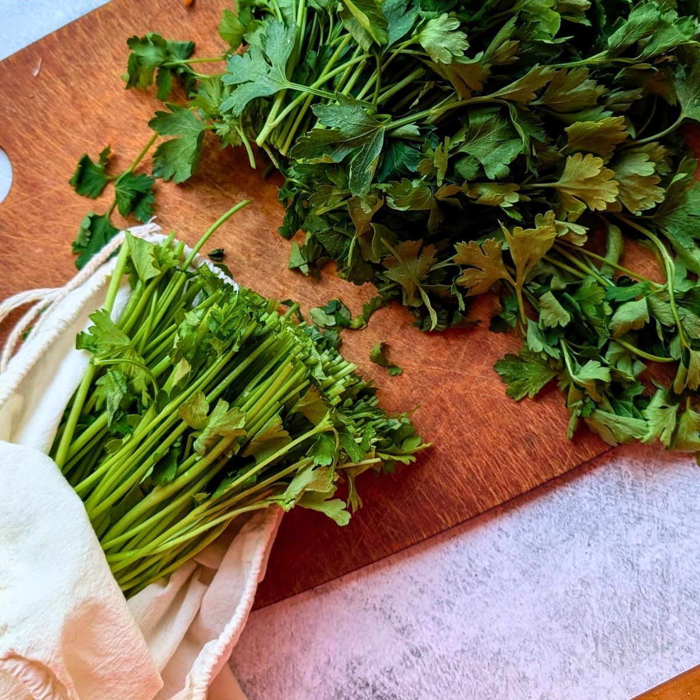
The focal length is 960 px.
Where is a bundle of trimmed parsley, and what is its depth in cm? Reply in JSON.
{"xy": [209, 413], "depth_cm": 40.9}
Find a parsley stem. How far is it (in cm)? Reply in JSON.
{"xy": [91, 367], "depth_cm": 42.5}
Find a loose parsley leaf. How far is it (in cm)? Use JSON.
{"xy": [179, 147], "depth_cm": 48.4}
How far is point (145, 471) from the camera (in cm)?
40.4
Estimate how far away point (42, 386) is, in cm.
43.2
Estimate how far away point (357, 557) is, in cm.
47.6
